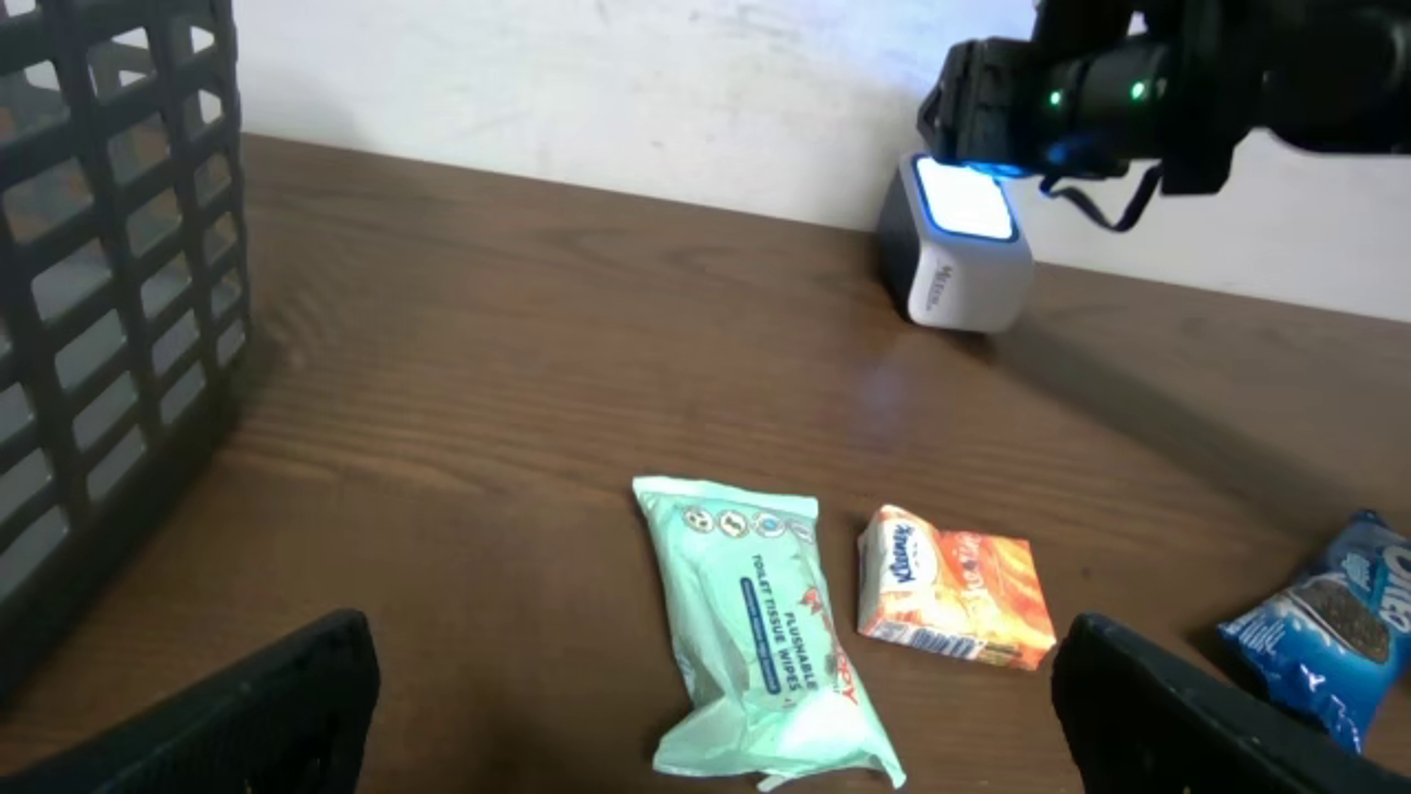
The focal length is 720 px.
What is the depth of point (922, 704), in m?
0.28
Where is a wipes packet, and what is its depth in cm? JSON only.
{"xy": [781, 720], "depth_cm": 23.2}
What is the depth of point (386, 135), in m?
0.56
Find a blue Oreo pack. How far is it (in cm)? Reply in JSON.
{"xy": [1326, 636], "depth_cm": 30.7}
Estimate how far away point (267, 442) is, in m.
0.32
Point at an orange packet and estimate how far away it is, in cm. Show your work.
Location: (953, 596)
Opposite edges: (863, 567), (1046, 611)
Span in the image = sqrt((1046 - 863)**2 + (611 - 567)**2) = 188 px
Real span ~ 7.5 cm
Depth = focal length * real span / span in the image = 720 * 7.5 / 188 = 28.7 cm
